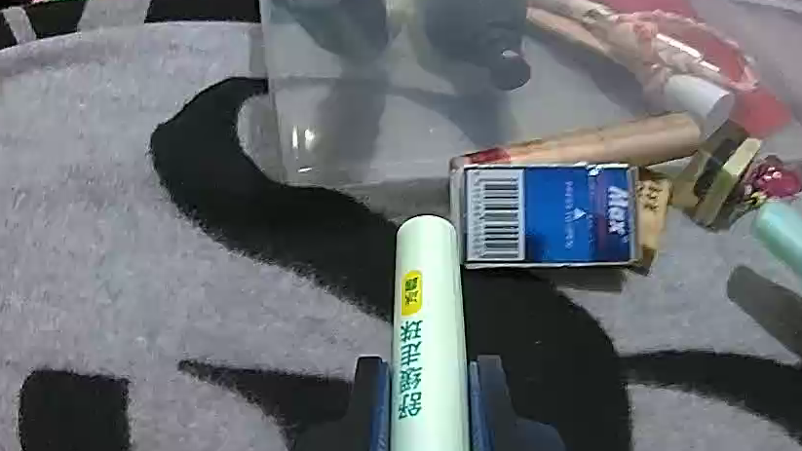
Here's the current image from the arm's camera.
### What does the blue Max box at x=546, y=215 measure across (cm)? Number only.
2.8

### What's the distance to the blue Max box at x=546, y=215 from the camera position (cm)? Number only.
15.9

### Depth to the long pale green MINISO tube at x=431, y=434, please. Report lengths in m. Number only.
0.103

